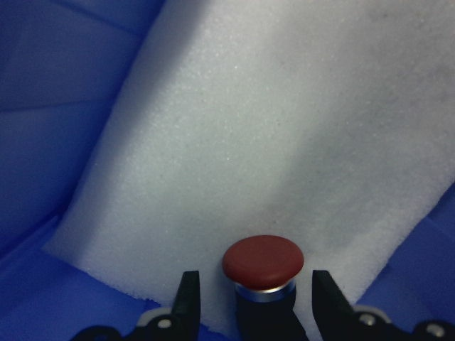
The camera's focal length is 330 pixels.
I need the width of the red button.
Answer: 3.7 cm
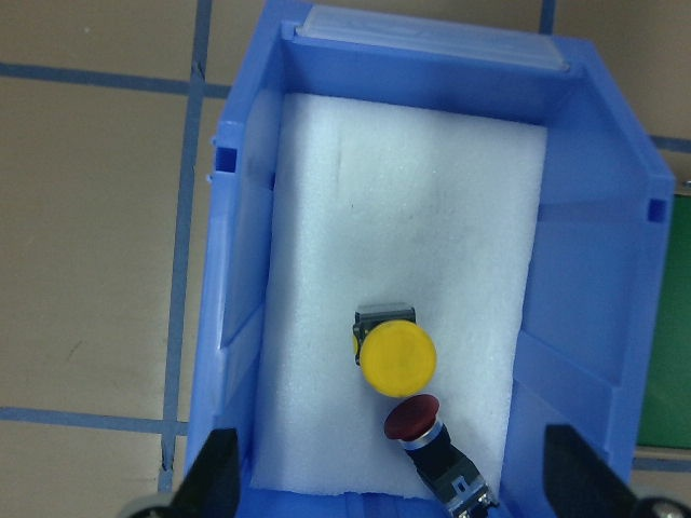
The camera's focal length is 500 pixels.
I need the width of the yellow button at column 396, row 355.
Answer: 3.7 cm
